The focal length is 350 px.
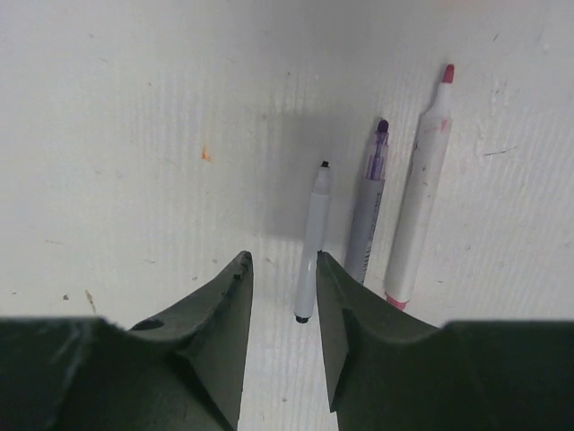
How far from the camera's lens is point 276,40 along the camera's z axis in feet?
0.490

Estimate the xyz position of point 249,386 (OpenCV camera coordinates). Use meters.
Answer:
(-0.024, 0.103, 0.212)

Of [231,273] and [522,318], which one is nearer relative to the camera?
[231,273]

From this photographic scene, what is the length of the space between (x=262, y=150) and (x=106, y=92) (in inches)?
3.16

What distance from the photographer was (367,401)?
0.211 feet

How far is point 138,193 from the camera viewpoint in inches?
7.13

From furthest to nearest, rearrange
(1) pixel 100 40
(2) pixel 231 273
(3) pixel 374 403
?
(1) pixel 100 40, (2) pixel 231 273, (3) pixel 374 403

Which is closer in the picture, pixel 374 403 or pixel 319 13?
pixel 374 403

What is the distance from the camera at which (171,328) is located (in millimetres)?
70

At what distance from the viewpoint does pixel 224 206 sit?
0.580 feet

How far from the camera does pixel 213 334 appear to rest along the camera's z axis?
7.1cm

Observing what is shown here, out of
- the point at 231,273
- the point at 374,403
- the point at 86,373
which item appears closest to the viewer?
the point at 86,373

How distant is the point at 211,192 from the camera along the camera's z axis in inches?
6.91

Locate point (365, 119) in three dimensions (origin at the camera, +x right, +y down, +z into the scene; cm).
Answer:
(3.4, -4.4, 15.5)

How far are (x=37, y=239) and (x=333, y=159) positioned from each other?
17.4 centimetres

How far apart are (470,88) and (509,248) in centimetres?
7.7

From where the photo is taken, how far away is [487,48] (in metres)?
0.140

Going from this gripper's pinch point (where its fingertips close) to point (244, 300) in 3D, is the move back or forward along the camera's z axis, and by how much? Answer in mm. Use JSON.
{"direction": "back", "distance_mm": 35}

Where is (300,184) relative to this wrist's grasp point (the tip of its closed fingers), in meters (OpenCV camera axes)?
(0.007, -0.034, 0.019)

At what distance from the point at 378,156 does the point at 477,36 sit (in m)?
0.061

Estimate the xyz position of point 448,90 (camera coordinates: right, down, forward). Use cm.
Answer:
(6.6, -5.2, 14.1)

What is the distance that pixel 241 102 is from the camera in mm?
160

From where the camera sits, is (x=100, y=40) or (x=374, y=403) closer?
(x=374, y=403)

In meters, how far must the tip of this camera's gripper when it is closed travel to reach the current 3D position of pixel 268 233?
0.032

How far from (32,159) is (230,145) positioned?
10.9 centimetres

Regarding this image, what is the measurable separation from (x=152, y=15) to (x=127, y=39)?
1.6cm

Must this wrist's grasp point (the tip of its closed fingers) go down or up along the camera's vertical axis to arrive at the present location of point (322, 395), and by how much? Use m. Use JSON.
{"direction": "down", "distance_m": 0.088}
